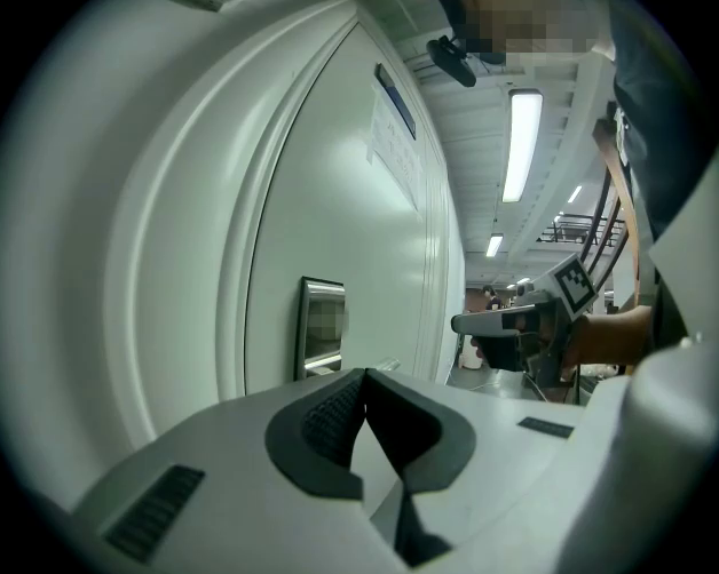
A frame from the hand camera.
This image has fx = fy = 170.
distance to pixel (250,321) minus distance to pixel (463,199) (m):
-1.903
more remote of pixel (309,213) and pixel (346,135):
pixel (346,135)
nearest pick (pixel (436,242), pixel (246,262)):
pixel (246,262)
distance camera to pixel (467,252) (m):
3.845
